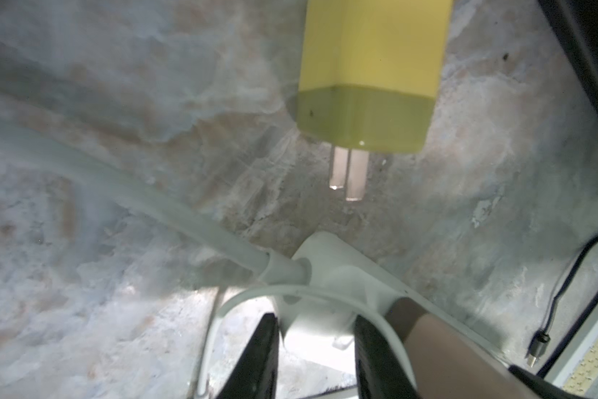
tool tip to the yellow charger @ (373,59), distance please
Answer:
8.8 centimeters
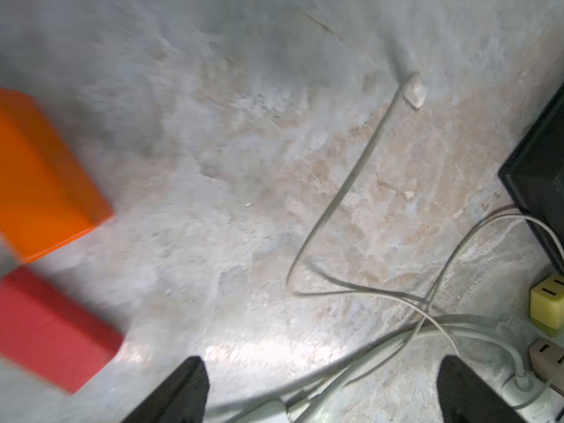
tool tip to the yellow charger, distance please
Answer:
28.7 centimeters
